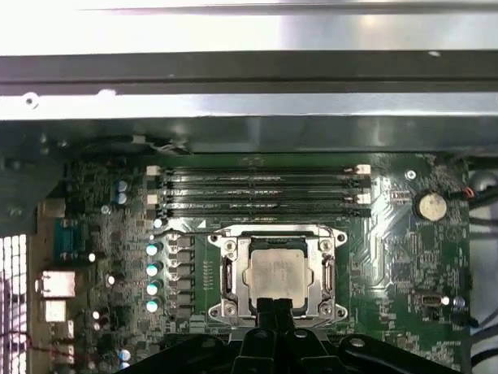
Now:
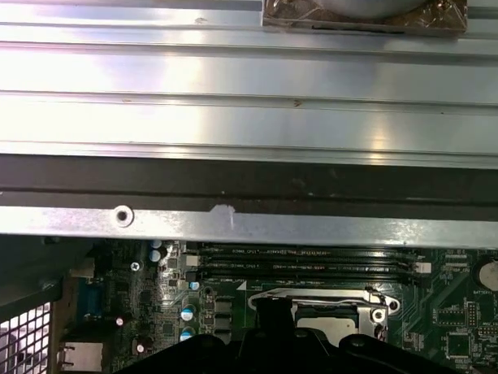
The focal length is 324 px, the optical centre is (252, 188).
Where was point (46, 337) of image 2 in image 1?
[24, 265]
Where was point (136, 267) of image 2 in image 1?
[106, 210]
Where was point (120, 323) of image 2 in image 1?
[93, 258]
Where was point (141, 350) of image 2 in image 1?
[112, 281]
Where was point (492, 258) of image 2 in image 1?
[431, 191]
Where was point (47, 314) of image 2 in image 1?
[23, 245]
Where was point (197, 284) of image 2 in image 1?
[159, 222]
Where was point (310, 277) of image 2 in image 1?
[264, 214]
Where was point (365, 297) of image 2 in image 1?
[315, 231]
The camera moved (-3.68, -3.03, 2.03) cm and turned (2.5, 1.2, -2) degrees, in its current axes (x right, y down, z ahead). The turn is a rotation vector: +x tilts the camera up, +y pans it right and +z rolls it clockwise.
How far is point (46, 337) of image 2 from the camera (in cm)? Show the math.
Match in image 1: (24, 265)
Lens distortion: small
Corrected for the turn = (24, 265) rotated by (-2.5, -1.2, 2) degrees = (8, 273)
Shift in y = 273 - 337 = -64 px
Pixels from centre = 273 - 188 = 85 px
Depth = (focal length * move down - pixels from centre * move ahead) / shift = (324 * (-3.03) - 85 * 2.03) / (-64) = (-981.72 - 172.55) / (-64) = -1154.27 / (-64) = 18.0 cm
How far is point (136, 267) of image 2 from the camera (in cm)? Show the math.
Match in image 1: (106, 210)
Lens distortion: small
Corrected for the turn = (106, 210) rotated by (-2.5, -1.2, 2) degrees = (96, 219)
Shift in y = 219 - 267 = -48 px
Pixels from centre = 219 - 188 = 31 px
Depth = (focal length * move down - pixels from centre * move ahead) / shift = (324 * (-3.03) - 31 * 2.03) / (-48) = (-981.72 - 62.93) / (-48) = -1044.65 / (-48) = 21.8 cm
